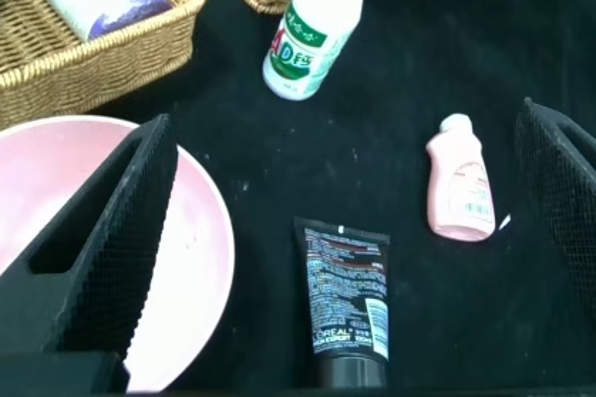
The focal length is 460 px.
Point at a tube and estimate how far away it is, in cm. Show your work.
Position in the image: (343, 252)
Opposite edges: (309, 303), (386, 303)
Span in pixels = 386 − 309 = 77 px
True span ≈ 5.1 cm
Distance = focal length × true span / span in pixels = 460 × 5.1 / 77 = 30.5 cm
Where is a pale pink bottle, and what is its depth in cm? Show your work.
Position in the image: (461, 205)
Opposite edges: (429, 182), (486, 175)
Span in pixels = √((486 − 429)² + (182 − 175)²) = 57 px
True span ≈ 4.8 cm
Distance = focal length × true span / span in pixels = 460 × 4.8 / 57 = 38.7 cm
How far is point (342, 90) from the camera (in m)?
0.41
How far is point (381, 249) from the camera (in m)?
0.34
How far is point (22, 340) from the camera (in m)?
0.06
